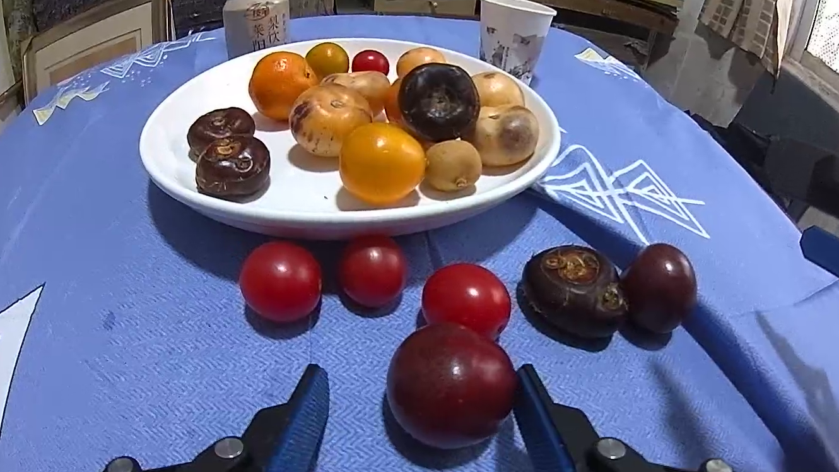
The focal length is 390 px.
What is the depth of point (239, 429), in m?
0.115
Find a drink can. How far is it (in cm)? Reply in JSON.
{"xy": [257, 19], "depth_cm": 26.9}
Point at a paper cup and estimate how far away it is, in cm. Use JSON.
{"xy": [513, 34], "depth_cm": 29.0}
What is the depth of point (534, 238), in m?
0.193
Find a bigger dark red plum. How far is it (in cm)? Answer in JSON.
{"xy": [451, 385], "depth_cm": 9.9}
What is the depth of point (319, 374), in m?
0.109
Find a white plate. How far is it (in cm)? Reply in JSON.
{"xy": [298, 214], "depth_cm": 13.0}
